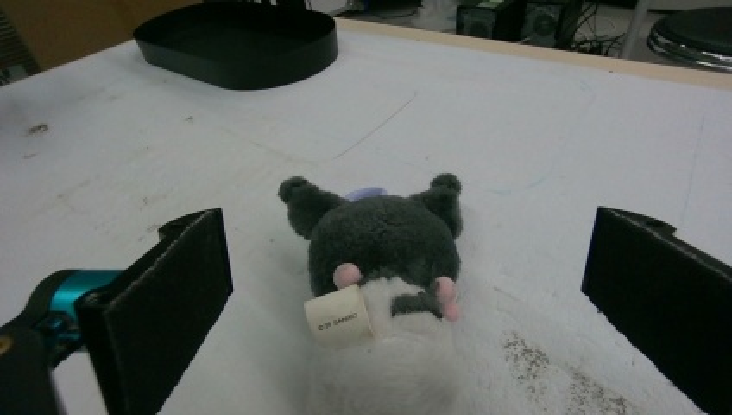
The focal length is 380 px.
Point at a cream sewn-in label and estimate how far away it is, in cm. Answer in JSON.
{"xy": [337, 313], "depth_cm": 11.3}
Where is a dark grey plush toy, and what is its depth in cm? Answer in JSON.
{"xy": [389, 234], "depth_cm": 14.4}
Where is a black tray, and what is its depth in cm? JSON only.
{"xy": [237, 45], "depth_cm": 47.2}
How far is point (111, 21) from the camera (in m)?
1.490
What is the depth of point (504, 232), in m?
0.202
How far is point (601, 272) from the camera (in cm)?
8.8
